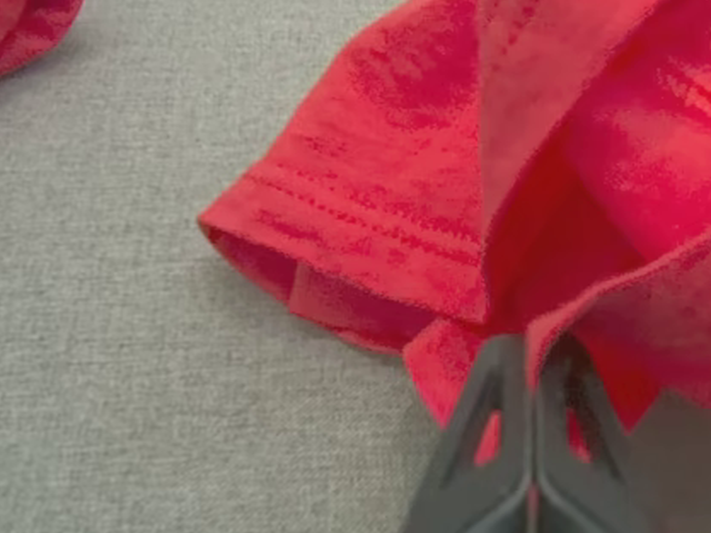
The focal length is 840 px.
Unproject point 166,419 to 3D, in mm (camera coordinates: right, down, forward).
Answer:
(-38, 31, 175)

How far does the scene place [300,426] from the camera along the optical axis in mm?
171

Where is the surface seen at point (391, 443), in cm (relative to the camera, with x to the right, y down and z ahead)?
(0.8, 3.6, 16.8)

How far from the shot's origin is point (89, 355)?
18.7cm

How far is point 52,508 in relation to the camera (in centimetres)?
16.3

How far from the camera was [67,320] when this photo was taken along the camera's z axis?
0.19 m

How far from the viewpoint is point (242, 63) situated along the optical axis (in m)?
0.27

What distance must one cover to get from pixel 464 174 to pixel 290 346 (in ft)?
0.18

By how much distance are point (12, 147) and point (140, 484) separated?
0.375 ft

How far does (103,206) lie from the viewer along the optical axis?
0.720 feet

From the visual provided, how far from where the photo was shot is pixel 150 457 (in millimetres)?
169

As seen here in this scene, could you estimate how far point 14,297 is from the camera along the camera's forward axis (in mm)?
199

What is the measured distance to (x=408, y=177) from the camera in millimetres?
169

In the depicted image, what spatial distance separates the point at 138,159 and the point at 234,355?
74mm

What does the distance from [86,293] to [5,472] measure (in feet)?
0.15

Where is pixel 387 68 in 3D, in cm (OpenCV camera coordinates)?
(0.7, -4.1, 17.6)
